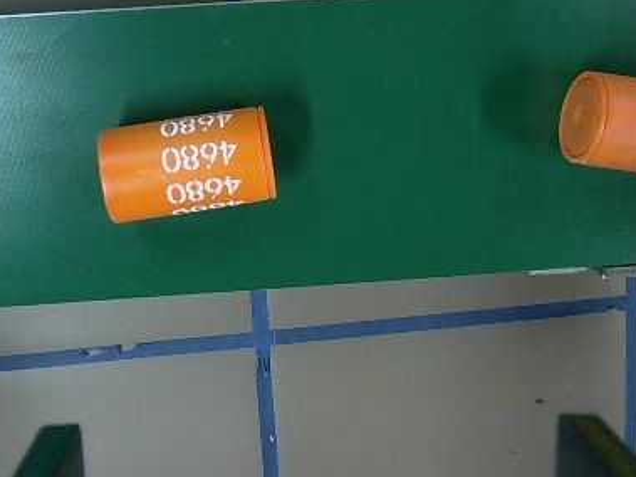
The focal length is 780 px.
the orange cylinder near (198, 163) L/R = Left
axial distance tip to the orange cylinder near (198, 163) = 8.3 in
